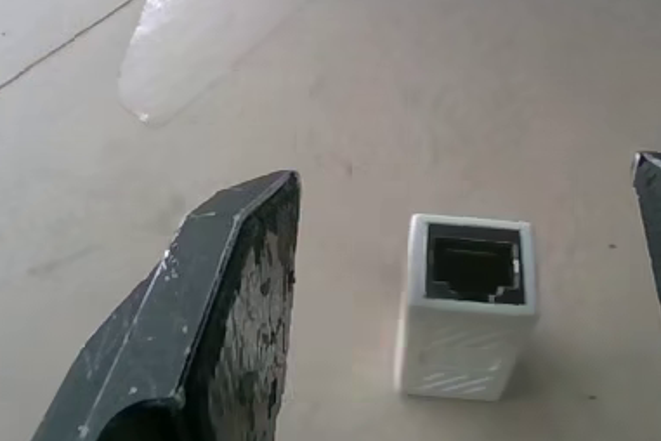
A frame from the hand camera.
What's the grasp width for the small white plastic coupler at (467,304)?
Options: 4.8 centimeters | 7.5 centimeters | 3.1 centimeters | 2.0 centimeters
2.0 centimeters
